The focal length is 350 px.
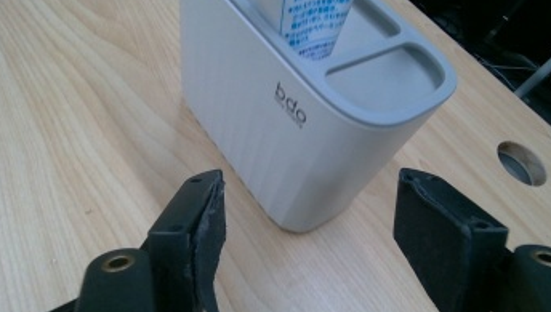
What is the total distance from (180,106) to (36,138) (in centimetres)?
9.1

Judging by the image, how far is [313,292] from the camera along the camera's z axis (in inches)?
7.84

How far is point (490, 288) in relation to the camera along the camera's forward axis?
0.068 metres

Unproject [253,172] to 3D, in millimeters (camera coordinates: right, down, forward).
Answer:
(-13, 10, 206)

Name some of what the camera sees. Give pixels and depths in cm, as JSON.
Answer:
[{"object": "white printed tube", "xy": [317, 15], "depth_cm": 14.6}]

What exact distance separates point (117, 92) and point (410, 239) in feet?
0.752

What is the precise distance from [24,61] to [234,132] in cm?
16.6

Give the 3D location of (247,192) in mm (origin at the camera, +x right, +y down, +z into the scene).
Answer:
(-18, 24, 228)

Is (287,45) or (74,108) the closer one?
(287,45)

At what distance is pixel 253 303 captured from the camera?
7.40 inches

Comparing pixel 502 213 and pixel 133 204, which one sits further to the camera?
pixel 502 213

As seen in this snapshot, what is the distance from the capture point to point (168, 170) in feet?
0.736

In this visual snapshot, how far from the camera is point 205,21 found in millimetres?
178

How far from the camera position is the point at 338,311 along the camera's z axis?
0.643ft

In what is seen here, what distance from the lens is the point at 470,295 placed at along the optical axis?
6.9 centimetres

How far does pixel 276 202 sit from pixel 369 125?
8.8cm

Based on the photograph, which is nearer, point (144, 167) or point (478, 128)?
point (144, 167)

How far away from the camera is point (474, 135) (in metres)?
0.320
